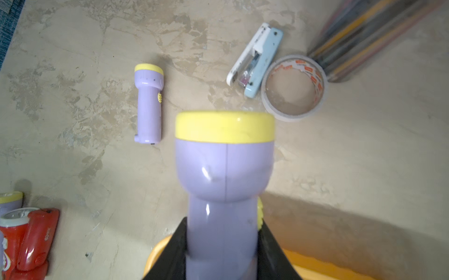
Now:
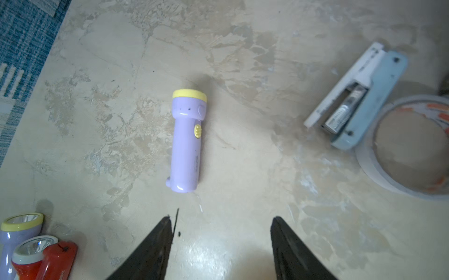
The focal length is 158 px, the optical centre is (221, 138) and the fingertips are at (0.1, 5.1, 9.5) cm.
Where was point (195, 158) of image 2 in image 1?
[158, 117]
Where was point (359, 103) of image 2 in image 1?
[256, 64]
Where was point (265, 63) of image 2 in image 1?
[200, 43]
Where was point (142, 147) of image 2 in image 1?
[109, 119]
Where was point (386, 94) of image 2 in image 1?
[271, 56]
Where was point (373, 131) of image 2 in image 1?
[265, 81]
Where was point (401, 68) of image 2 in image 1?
[278, 39]
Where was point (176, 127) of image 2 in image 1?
[139, 94]
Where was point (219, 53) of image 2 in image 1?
[166, 37]
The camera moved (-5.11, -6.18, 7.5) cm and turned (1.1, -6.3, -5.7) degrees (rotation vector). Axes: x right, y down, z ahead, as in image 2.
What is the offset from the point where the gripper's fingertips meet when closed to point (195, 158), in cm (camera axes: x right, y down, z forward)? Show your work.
Match in image 1: (158, 117)
Lens distortion: small
Corrected for the turn = (158, 117) rotated by (-1.1, 6.3, 5.7) degrees = (180, 116)
Parallax in y = 116 - 158 = -42 px
Pixels from centre = 116 - 138 = -22 px
Depth = (focal length * move down - pixels from centre * move ahead) / parallax = (158 * (-6.18) - (-22) * 7.5) / (-42) = (-976.44 - (-165)) / (-42) = -811.44 / (-42) = 19.3 cm
Right of the camera = (x - centre x) * depth / focal length = (195 - 221) * 19.3 / 158 = -3.2 cm
Down from the camera = (y - centre y) * depth / focal length = (158 - 138) * 19.3 / 158 = 2.4 cm
From the fingertips = (right, down, depth) - fingertips = (-3.2, 2.4, 19.3) - (0.1, 5.1, 9.5) = (-3.3, -2.7, 9.8) cm
Between the fingers? no
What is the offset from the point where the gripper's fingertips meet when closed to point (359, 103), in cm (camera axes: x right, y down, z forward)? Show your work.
Match in image 1: (256, 64)
Lens distortion: small
Corrected for the turn = (256, 64) rotated by (-1.1, 6.3, 5.7) degrees = (282, 70)
Parallax in x = 282 - 359 = -77 px
Pixels from centre = 282 - 221 = 61 px
Depth = (focal length * move right - pixels from centre * move ahead) / parallax = (158 * (-5.11) - 61 * 7.5) / (-77) = (-807.38 - 457.5) / (-77) = -1264.88 / (-77) = 16.4 cm
Right of the camera: about 14.3 cm
Down from the camera: about -3.4 cm
From the fingertips = (right, down, depth) - fingertips = (14.3, -3.4, 16.4) - (0.1, 5.1, 9.5) = (14.2, -8.5, 6.9) cm
Between the fingers? no
